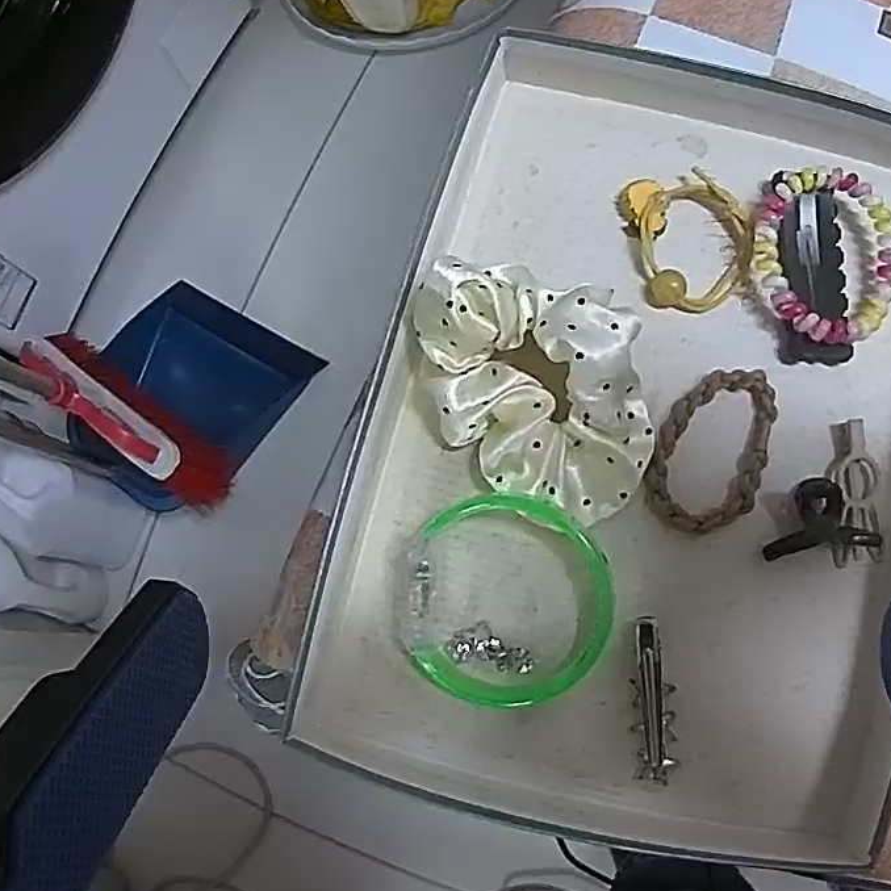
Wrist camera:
> To hold on to the dotted cream scrunchie at pixel 580,446 with a single half-width crop, which side should I cut away, left or right?
Left.
> Treated as a south-up map, would the dotted cream scrunchie at pixel 580,446 lie to the north of the metal clip at pixel 652,689?
No.
> If this photo were flipped left to right, which half would the dotted cream scrunchie at pixel 580,446 appear in, right or left?
Left.
